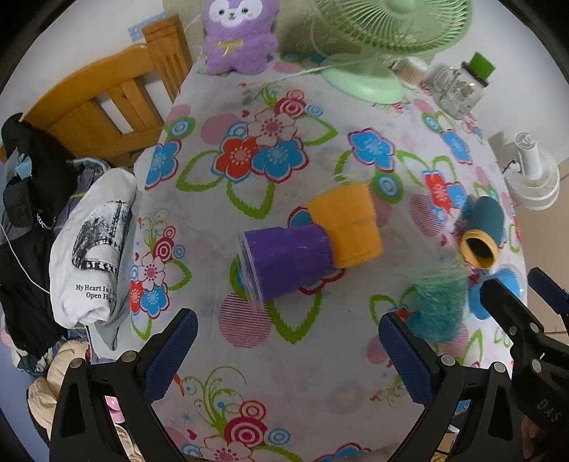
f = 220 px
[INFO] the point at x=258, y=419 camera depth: 192 mm.
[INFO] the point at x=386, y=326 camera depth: 101 mm.
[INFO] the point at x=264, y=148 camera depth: 269 mm.
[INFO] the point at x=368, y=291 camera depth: 233 mm.
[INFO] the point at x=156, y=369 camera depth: 66 mm.
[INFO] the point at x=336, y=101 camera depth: 299 mm.
